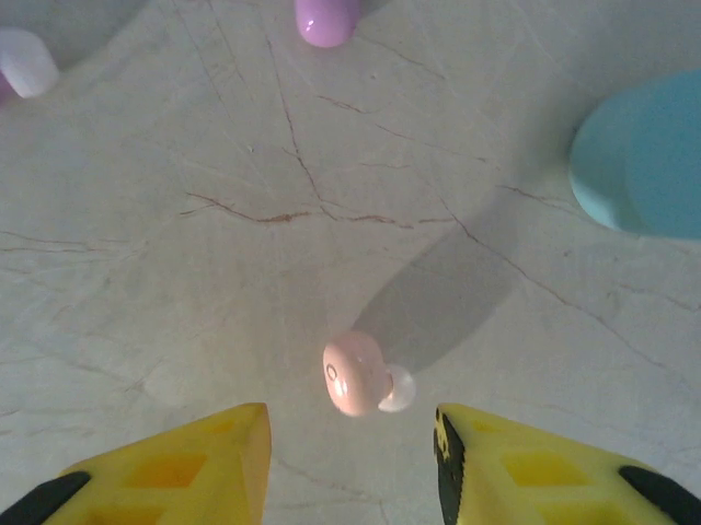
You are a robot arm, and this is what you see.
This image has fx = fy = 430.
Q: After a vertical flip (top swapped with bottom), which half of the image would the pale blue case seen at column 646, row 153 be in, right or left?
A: Right.
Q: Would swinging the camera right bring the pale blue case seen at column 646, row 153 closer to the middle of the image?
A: Yes.
